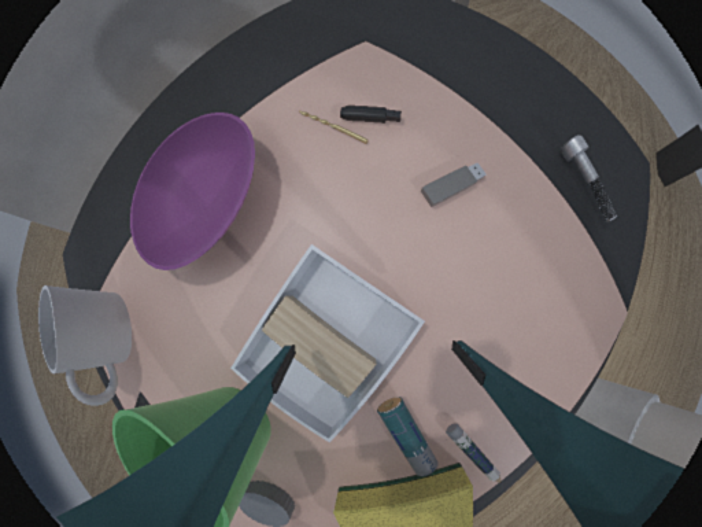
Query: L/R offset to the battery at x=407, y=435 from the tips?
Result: right 24mm
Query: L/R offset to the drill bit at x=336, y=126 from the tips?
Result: left 25mm
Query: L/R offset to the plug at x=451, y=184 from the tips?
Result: right 58mm
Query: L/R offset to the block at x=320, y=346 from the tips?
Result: left 31mm
